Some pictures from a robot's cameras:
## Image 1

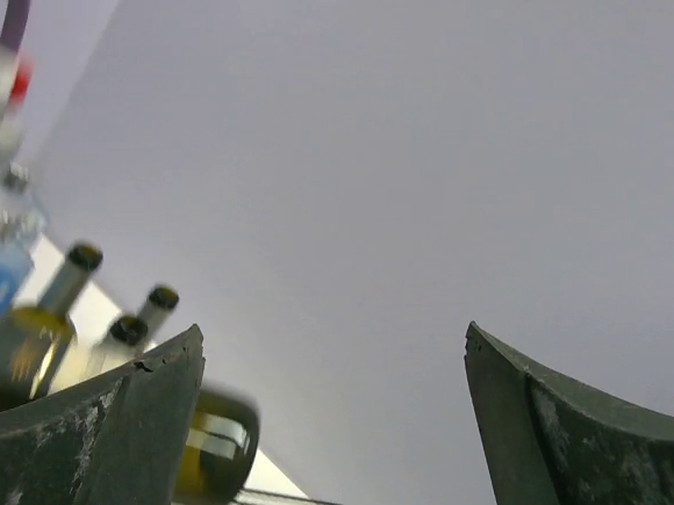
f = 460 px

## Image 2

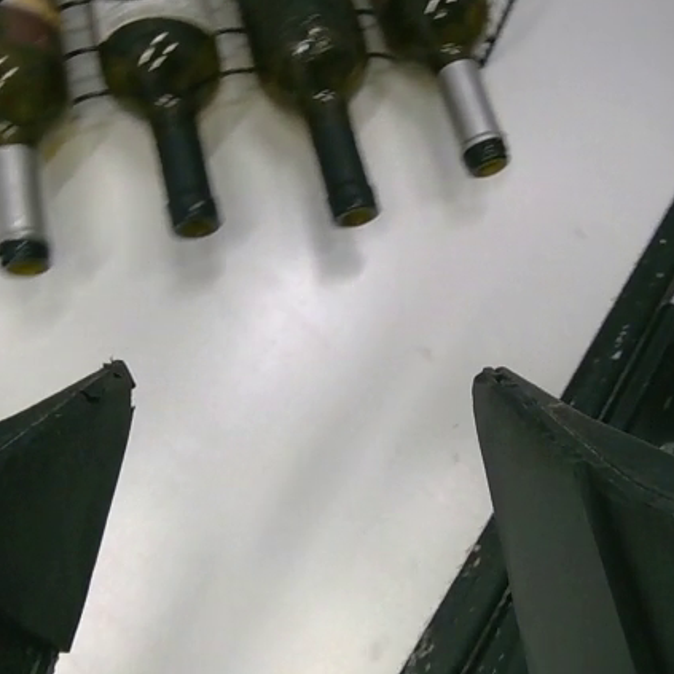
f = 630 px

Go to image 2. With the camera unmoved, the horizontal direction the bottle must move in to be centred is right.
